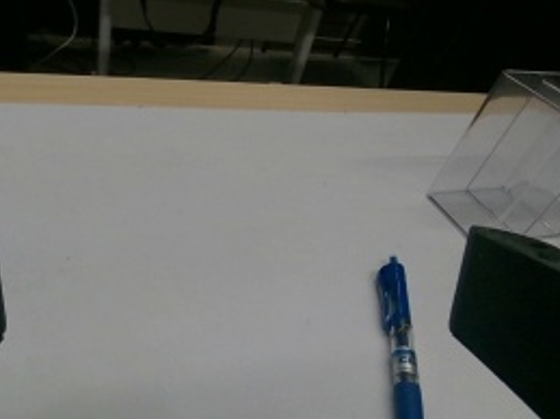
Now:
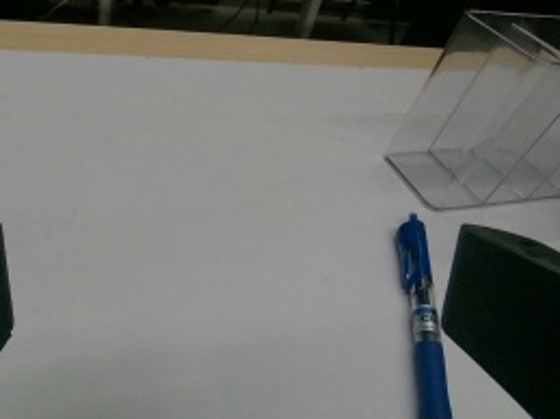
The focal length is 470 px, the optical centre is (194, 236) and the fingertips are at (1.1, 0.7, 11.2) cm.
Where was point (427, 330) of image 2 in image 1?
[405, 372]
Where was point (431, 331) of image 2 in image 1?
[409, 372]
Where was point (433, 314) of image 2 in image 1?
[411, 355]
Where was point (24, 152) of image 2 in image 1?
[22, 201]
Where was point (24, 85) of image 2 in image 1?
[23, 136]
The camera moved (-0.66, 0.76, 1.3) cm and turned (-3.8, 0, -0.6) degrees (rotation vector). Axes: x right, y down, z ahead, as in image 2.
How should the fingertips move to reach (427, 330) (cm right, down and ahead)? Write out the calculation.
Match in image 1: (405, 372)
Lens distortion: small
With the camera's turn undone = (405, 372) rotated by (3.8, 0, 0.6) degrees = (400, 341)
Parallax in x = 400 - 427 = -27 px
Pixels from centre = 400 - 194 = 206 px
Depth = (focal length * move right - pixels from centre * move ahead) / parallax = (470 * (-0.66) - 206 * 1.3) / (-27) = (-310.2 - 267.8) / (-27) = -578 / (-27) = 21.4 cm
Right of the camera = (x - centre x) * depth / focal length = (427 - 194) * 21.4 / 470 = 10.6 cm
Down from the camera = (y - centre y) * depth / focal length = (330 - 236) * 21.4 / 470 = 4.3 cm
Offset = (right, down, depth) - fingertips = (10.6, 4.3, 21.4) - (1.1, 0.7, 11.2) = (9.5, 3.6, 10.2) cm
Between the fingers? no
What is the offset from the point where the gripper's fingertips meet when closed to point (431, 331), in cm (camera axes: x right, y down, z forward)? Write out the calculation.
Match in image 1: (409, 372)
Lens distortion: small
With the camera's turn undone = (409, 372) rotated by (3.8, 0, 0.6) degrees = (404, 341)
Parallax in x = 404 - 431 = -27 px
Pixels from centre = 404 - 194 = 210 px
Depth = (focal length * move right - pixels from centre * move ahead) / parallax = (470 * (-0.66) - 210 * 1.3) / (-27) = (-310.2 - 273) / (-27) = -583.2 / (-27) = 21.6 cm
Right of the camera = (x - centre x) * depth / focal length = (431 - 194) * 21.6 / 470 = 10.9 cm
Down from the camera = (y - centre y) * depth / focal length = (331 - 236) * 21.6 / 470 = 4.4 cm
Offset = (right, down, depth) - fingertips = (10.9, 4.4, 21.6) - (1.1, 0.7, 11.2) = (9.8, 3.7, 10.4) cm
Between the fingers? no
